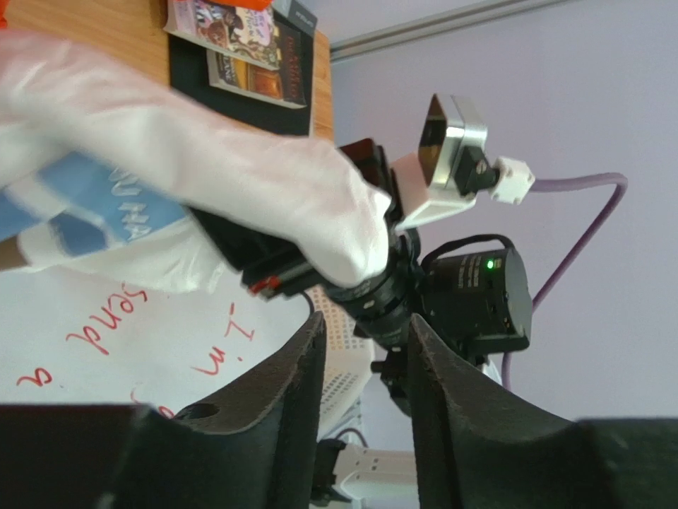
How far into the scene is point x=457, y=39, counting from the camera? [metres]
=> Looks like 0.886 m.
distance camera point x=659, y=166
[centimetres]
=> Roughly 72.6 cm from the viewpoint.
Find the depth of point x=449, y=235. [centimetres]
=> Roughly 90.4 cm.
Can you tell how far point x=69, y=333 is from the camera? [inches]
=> Roughly 14.5 in.
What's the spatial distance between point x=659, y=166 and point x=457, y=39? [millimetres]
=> Roughly 438 mm in a straight line.
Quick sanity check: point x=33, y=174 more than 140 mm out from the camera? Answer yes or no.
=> Yes.
